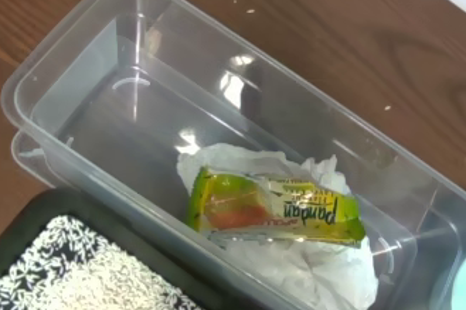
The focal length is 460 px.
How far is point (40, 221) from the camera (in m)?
0.345
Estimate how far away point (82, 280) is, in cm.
34.1
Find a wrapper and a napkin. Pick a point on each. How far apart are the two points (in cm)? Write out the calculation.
Wrapper: pixel (276, 210), depth ≈ 35.0 cm
Napkin: pixel (332, 263), depth ≈ 36.0 cm
Difference in the image plane ≈ 6.1 cm
Depth difference = 36.0 - 35.0 = 1.0 cm
Total distance = √(difference in the image plane² + depth difference²) = √(6.1² + 1.0²) = 6.2 cm
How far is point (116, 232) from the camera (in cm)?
35.5
